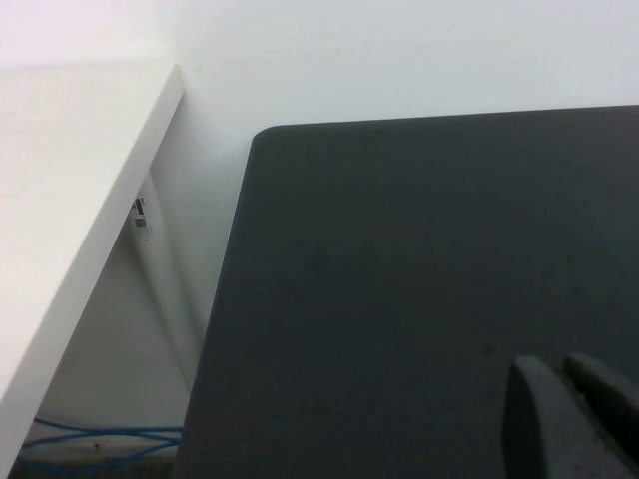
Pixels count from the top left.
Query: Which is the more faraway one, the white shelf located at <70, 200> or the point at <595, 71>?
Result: I think the point at <595, 71>.
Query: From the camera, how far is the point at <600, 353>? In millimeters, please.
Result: The depth is 401 mm.
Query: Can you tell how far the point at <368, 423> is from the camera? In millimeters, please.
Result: Depth: 369 mm.
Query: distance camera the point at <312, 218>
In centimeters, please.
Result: The point at <312, 218> sits about 53.2 cm away.
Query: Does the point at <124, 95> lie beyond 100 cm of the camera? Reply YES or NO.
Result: NO.
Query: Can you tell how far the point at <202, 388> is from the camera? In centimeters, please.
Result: Its depth is about 39.7 cm.
